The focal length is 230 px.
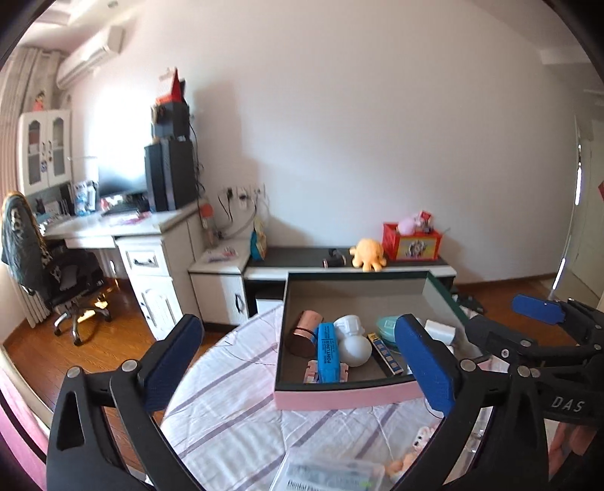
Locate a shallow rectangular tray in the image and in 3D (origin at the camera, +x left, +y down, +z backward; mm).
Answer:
[340, 400], at (-48, 167, -212)

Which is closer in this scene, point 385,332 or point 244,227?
point 385,332

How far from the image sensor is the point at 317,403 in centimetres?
21.4

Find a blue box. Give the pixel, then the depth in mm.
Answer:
[328,351], 256 mm

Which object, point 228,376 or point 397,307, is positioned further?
point 397,307

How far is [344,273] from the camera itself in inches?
16.27

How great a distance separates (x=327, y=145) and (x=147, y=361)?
1.343m

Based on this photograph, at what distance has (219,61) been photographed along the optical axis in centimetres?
102.8

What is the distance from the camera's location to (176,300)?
39.62 inches

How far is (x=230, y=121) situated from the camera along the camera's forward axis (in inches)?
46.45

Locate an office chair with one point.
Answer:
(57, 280)

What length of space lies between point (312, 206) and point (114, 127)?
160.3 centimetres

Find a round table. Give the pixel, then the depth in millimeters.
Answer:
(234, 400), 229 millimeters

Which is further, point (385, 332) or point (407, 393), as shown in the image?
point (385, 332)

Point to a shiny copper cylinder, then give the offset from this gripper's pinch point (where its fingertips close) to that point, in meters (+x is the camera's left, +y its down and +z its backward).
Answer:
(302, 336), offset (-0.008, 0.078, -0.152)

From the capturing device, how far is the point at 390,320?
0.316 metres

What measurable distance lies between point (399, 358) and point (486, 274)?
1959mm

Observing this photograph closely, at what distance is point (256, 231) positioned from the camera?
48.78 inches

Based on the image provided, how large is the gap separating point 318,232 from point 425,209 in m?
0.738

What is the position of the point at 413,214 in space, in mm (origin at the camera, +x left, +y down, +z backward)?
(-756, -221, -1362)

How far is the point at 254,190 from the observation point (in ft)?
4.368

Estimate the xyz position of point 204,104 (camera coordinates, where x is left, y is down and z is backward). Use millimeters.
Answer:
(562, -871, -1134)
